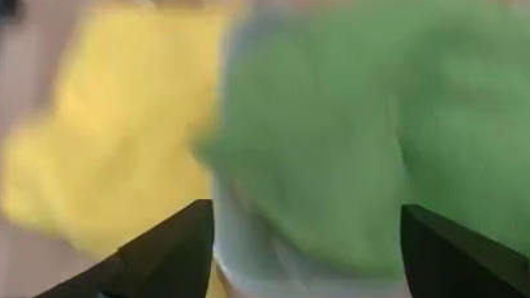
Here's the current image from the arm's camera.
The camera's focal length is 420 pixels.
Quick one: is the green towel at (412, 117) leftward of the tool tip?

no

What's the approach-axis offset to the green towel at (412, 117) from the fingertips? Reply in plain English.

That'd be 7.3 centimeters.

